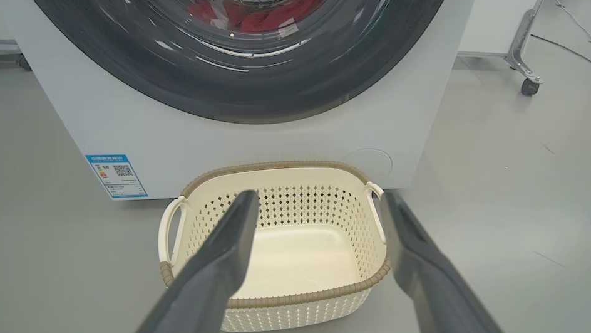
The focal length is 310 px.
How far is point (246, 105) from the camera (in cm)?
41.9
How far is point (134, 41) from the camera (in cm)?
35.9
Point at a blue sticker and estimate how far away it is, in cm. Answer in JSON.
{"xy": [111, 165], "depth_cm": 51.8}
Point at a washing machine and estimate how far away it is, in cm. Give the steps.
Position in the image: (231, 47)
Edge pixels: (29, 64), (452, 64)
Size in the image = 452 − 29 = 423 px
True size ≈ 58.3 cm
Depth = focal length × true size ÷ size in the image = 310 × 58.3 ÷ 423 = 42.7 cm
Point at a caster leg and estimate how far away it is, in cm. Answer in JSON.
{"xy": [528, 85], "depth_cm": 102.7}
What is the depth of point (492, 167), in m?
0.754
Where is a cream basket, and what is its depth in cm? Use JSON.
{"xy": [317, 259], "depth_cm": 53.5}
